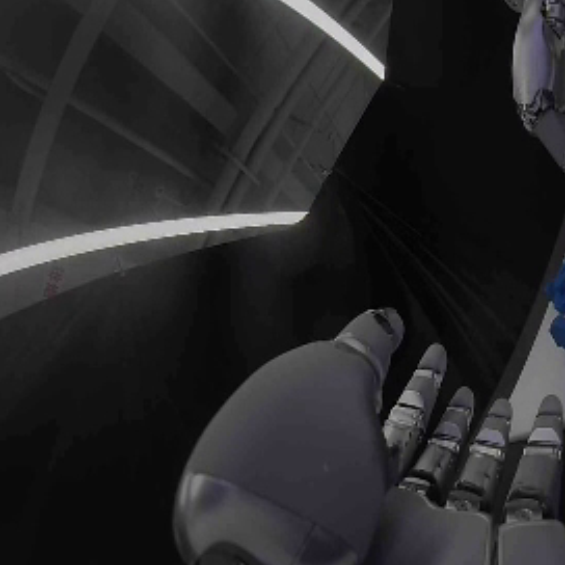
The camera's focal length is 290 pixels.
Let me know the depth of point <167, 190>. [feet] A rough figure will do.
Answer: 7
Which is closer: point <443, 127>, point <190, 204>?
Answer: point <443, 127>
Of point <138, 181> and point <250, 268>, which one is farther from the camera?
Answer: point <138, 181>
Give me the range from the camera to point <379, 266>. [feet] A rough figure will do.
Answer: 4
